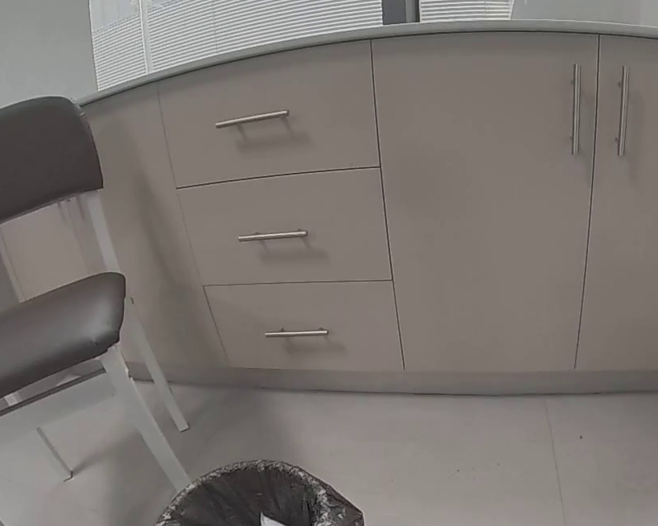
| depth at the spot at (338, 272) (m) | 0.860 |
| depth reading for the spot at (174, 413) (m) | 1.019 |
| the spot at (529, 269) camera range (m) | 0.715 |
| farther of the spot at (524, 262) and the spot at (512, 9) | spot at (512, 9) |
